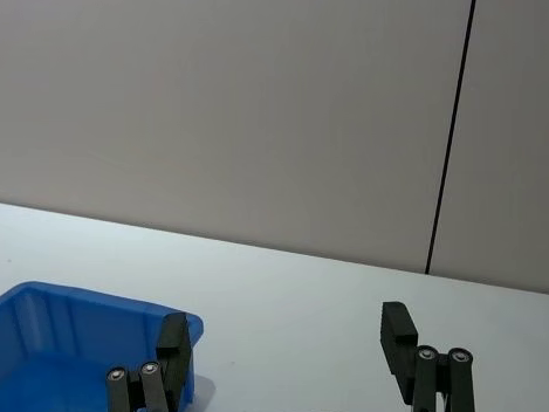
The depth of point [159, 7] is 54 centimeters.
The depth of point [540, 229] is 51 centimeters.
The depth of point [372, 199] is 56 centimeters.
The depth of point [167, 157] is 61 centimeters.
The depth of point [318, 246] is 60 centimeters.
The depth of point [238, 40] is 53 centimeters.
From the lens, point [349, 164] is about 55 centimeters away.
